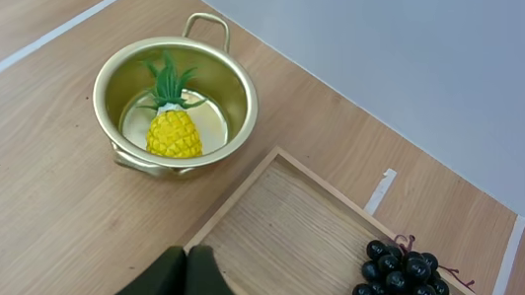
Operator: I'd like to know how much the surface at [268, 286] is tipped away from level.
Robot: 1 deg
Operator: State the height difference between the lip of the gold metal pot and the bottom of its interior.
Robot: 2.6 inches
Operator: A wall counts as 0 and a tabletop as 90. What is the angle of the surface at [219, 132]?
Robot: 86 deg
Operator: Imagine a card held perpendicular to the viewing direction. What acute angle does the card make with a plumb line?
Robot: 56 deg
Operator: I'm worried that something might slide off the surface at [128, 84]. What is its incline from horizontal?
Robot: 81 deg
